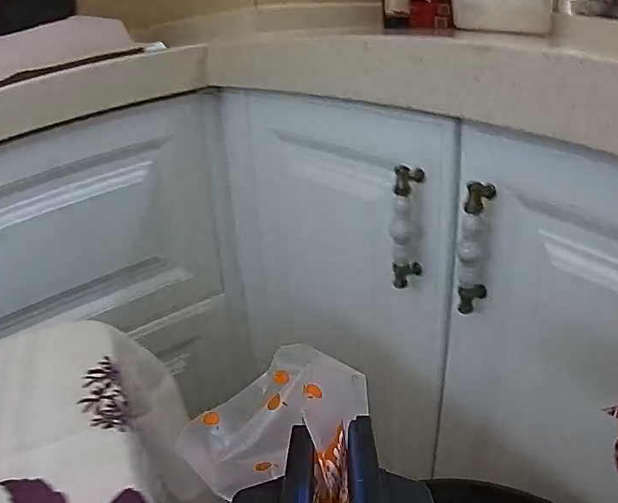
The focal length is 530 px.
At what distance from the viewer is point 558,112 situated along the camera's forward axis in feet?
1.008

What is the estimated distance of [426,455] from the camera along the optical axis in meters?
0.579

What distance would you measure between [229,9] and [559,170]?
0.653 metres

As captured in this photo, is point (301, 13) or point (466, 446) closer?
point (466, 446)

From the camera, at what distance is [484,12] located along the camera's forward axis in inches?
29.17

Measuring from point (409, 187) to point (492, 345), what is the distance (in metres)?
0.161

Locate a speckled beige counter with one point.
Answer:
[408,64]

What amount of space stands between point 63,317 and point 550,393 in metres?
0.592

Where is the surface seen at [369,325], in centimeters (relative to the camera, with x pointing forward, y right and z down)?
(59.1, 6.9, 8.3)

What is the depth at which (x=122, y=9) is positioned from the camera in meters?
1.054

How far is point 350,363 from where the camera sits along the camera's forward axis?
2.115ft

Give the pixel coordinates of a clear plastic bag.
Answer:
(270, 421)

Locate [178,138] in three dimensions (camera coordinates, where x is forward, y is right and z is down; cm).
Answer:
(68.3, -17.4, -15.4)

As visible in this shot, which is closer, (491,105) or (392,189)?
(491,105)

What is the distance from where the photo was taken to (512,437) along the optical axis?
1.500ft

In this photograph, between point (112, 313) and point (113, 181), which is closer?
point (113, 181)

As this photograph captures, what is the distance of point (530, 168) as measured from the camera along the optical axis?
0.368 meters

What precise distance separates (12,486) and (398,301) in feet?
1.330

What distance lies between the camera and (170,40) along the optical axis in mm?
991
